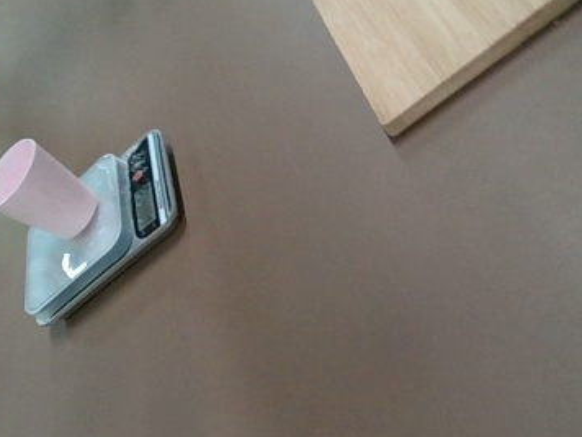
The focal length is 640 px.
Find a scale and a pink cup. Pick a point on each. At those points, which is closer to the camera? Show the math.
Scale: pixel (134, 184), depth ~ 64.5 cm
Pink cup: pixel (31, 189), depth ~ 57.3 cm
Compare the depths: 57.3 < 64.5
Closer to the camera: pink cup
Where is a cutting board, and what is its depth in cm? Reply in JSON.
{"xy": [429, 20], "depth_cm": 48.4}
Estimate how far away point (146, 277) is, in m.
0.602
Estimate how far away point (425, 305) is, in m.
0.400
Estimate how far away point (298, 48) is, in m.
0.606
